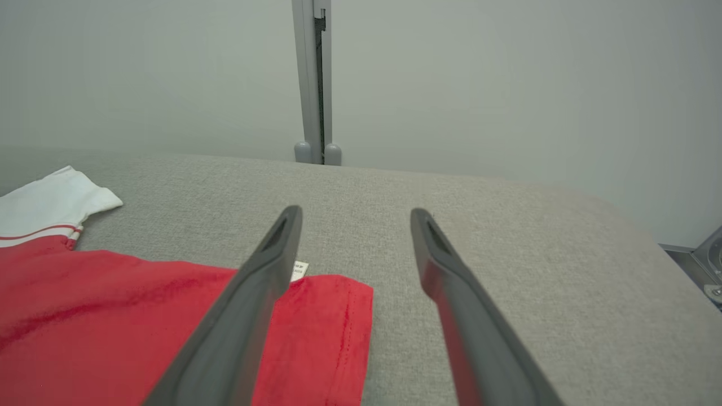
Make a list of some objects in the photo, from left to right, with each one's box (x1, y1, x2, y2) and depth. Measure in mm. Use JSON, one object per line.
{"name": "red and white shirt", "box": [0, 166, 373, 405], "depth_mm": 155}
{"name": "grey metal device", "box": [144, 206, 302, 406], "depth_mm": 54}
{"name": "grey metal device", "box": [291, 0, 341, 165], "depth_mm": 484}
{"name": "grey metal device", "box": [411, 209, 563, 406], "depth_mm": 57}

